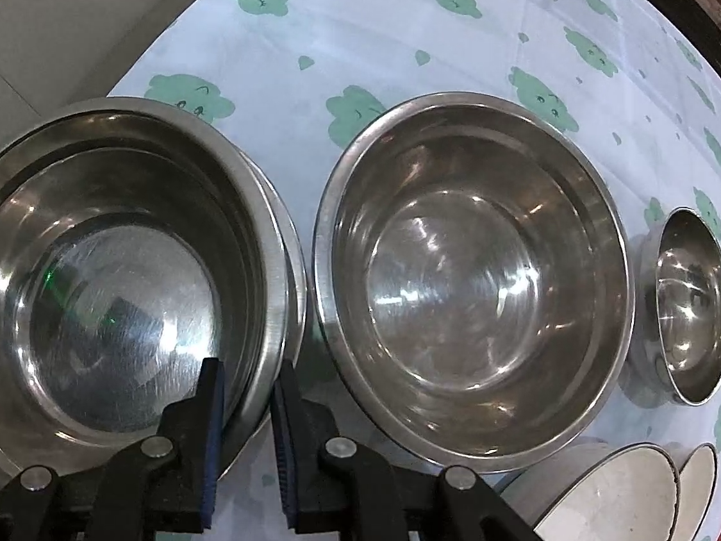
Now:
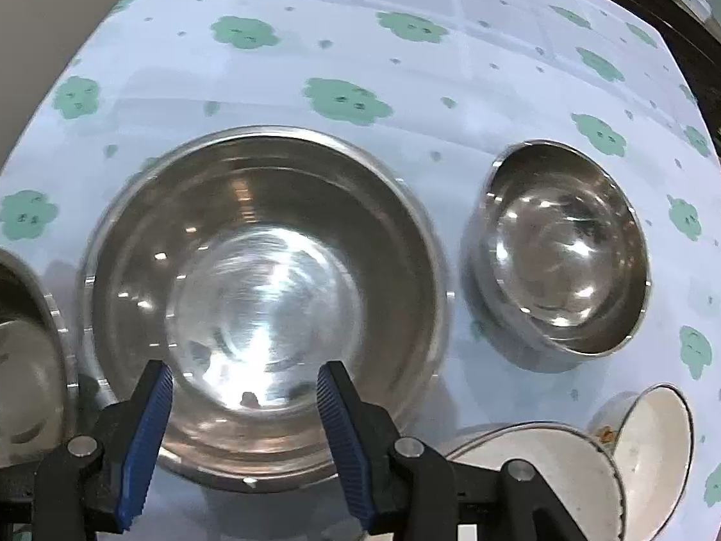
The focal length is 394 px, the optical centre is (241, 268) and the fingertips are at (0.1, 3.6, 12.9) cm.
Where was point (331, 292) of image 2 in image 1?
[515, 281]
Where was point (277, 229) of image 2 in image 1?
[484, 205]
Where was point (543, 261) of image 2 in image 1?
[666, 311]
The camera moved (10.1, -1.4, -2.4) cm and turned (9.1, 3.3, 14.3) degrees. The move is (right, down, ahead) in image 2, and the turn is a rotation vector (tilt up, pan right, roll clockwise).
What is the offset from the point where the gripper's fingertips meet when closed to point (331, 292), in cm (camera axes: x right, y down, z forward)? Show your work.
Match in image 1: (515, 281)
Lens distortion: too large to triangulate
Estimated depth ≈ 22.6 cm
Right of the camera = (x - centre x) · depth / focal length = (331 - 241) · 22.6 / 394 = 5.2 cm
Down from the camera = (y - centre y) · depth / focal length = (292 - 268) · 22.6 / 394 = 1.4 cm
Offset = (right, down, depth) - fingertips = (5.2, 1.4, 22.6) - (0.1, 3.6, 12.9) = (5.1, -2.2, 9.7) cm
Between the fingers? no
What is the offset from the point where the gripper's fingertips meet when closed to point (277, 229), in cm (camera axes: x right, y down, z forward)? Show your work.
Match in image 1: (484, 205)
Lens distortion: too large to triangulate
Estimated depth ≈ 24.0 cm
Right of the camera = (x - centre x) · depth / focal length = (277 - 241) · 24.0 / 394 = 2.2 cm
Down from the camera = (y - centre y) · depth / focal length = (229 - 268) · 24.0 / 394 = -2.4 cm
Offset = (right, down, depth) - fingertips = (2.2, -2.4, 24.0) - (0.1, 3.6, 12.9) = (2.1, -6.0, 11.1) cm
Between the fingers? no
